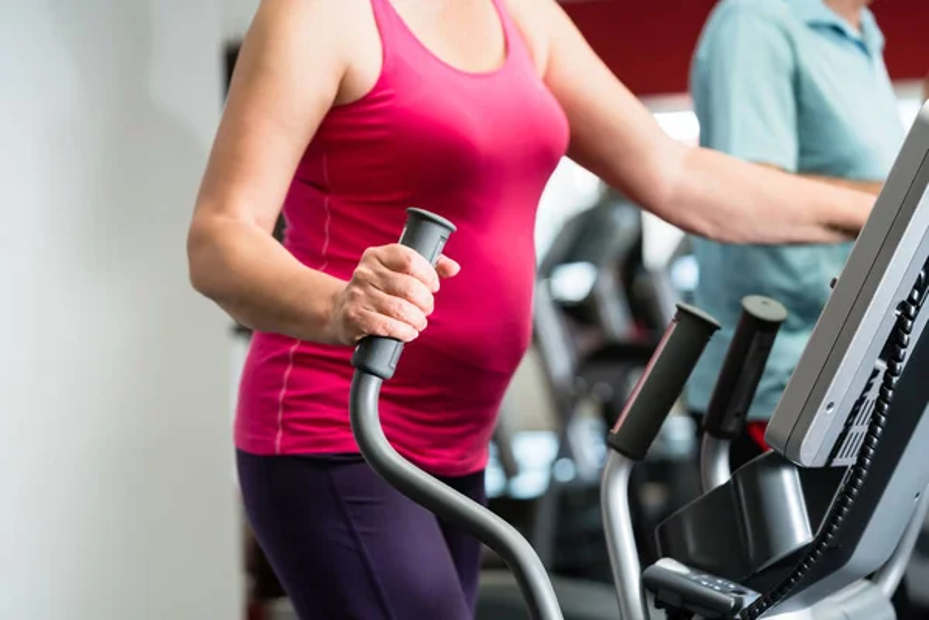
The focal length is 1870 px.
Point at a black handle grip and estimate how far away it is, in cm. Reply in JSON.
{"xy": [431, 248], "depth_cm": 174.0}
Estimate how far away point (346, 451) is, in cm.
208.0
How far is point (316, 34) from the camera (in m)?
2.003
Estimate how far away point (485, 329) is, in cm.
215.6
